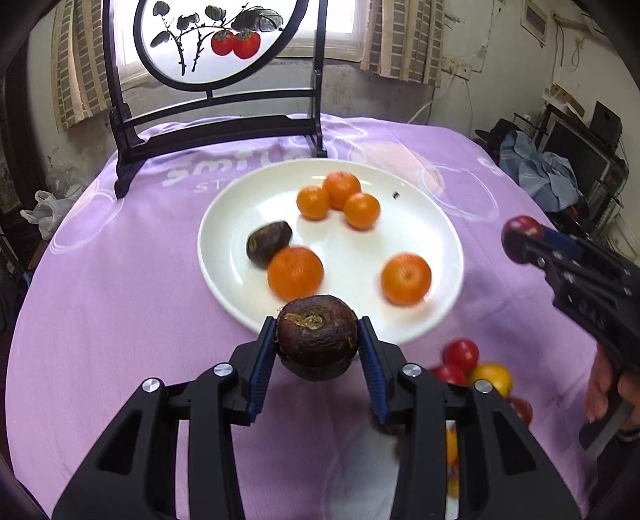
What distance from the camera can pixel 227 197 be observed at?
248 mm

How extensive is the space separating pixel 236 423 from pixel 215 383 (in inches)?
0.58

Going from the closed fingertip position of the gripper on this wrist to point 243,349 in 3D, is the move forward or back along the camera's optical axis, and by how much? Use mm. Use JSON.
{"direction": "back", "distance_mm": 39}

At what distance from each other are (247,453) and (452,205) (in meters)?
0.369

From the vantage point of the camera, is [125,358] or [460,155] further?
[460,155]

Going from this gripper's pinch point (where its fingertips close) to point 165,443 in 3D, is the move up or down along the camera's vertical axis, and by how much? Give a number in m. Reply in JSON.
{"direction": "down", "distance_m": 0.020}

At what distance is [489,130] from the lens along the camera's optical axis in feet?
3.160

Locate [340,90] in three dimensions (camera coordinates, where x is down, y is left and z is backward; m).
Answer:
(-0.715, -0.099, -0.832)

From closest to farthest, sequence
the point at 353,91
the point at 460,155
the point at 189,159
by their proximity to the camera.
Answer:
the point at 189,159, the point at 460,155, the point at 353,91

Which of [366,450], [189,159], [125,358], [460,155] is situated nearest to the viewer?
[366,450]

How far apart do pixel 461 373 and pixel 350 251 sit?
0.499 ft

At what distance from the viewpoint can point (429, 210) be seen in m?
0.260

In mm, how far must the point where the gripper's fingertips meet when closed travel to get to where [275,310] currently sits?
68

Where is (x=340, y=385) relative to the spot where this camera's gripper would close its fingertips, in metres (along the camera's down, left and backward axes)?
(0.053, -0.018, -0.031)

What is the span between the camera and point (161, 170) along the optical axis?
34.0 centimetres

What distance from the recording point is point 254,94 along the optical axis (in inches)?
11.98

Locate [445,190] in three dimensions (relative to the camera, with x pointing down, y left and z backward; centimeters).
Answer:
(-11.3, -19.7, -32.8)

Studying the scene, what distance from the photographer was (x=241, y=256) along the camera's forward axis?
0.737 ft

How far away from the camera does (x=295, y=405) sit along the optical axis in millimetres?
151

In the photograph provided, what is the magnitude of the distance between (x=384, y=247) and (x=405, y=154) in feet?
0.768

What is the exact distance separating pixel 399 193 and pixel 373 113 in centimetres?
86.5

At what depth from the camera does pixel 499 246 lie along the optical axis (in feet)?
0.868

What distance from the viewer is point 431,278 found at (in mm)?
186

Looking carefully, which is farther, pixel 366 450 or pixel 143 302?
pixel 143 302

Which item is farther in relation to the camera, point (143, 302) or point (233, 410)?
point (143, 302)

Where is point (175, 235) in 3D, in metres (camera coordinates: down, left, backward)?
(-0.031, 0.157, -0.242)

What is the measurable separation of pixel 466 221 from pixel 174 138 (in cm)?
47.5
